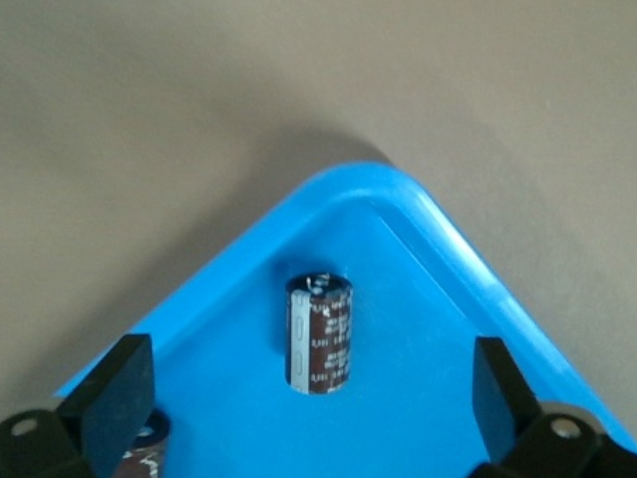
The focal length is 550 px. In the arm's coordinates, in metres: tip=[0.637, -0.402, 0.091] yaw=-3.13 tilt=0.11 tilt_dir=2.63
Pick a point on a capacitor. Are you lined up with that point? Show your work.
Capacitor: at (319, 298)
Going straight down, the gripper lands at: (307, 271)
Error right in the image ~ 0.004 m
Error up in the image ~ -0.007 m
Image right, in the arm's axes = (cos(yaw), sin(yaw)) = (cos(-3.13), sin(-3.13)) = (-1.000, -0.012)
Image up, in the arm's axes = (-sin(yaw), cos(yaw)) = (0.012, -1.000)
Move = error right * image right + error up * image up = 0.004 * (-1.000, -0.012) + (-0.007) * (0.012, -1.000) = (-0.004, 0.007) m
Goal = tip + move = (0.637, -0.402) + (-0.004, 0.007) = (0.633, -0.395) m
Distance to move = sqrt((-0.004)**2 + 0.007**2) = 0.008 m
Lined up (within 0.02 m)? 0.008 < 0.02, so yes
